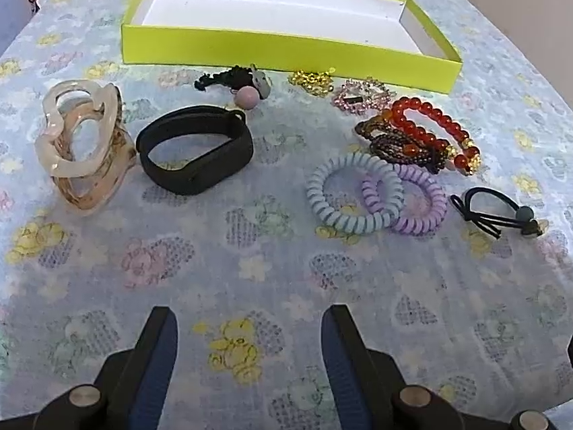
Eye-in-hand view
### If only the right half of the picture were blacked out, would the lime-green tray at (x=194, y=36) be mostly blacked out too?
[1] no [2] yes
1

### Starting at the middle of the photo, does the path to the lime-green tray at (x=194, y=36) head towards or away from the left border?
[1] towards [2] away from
1

